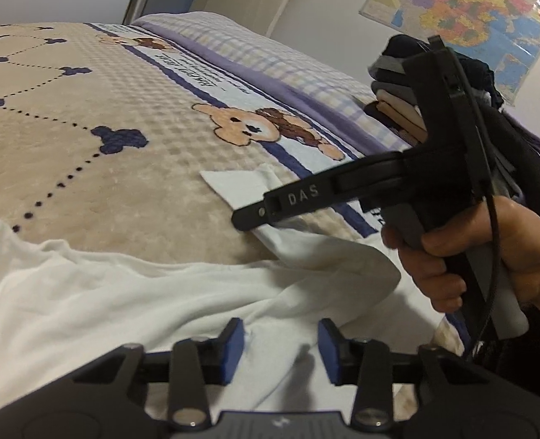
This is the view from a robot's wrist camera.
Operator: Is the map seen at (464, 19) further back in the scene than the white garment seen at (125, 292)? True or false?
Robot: true
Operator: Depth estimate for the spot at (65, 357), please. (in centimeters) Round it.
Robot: around 11 cm
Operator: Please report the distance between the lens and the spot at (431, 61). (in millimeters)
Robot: around 133 mm
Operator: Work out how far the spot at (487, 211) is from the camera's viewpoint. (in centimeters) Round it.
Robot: around 14 cm
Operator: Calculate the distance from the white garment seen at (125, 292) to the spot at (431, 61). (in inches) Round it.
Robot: around 8 in
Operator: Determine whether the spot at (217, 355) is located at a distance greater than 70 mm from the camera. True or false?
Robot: true
